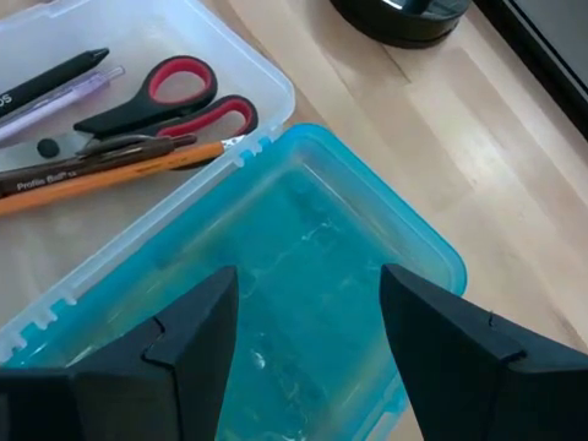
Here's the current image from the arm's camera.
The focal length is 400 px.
(1) I'm aiming for the teal lid seen at 257,282: left or right from here?
[1] right [2] left
Solution: [2] left
(2) How far is the teal lid seen at 257,282 beyond where the jaws currently end, along the gripper axis?
[1] 15.6 centimetres [2] 9.7 centimetres
Solution: [2] 9.7 centimetres
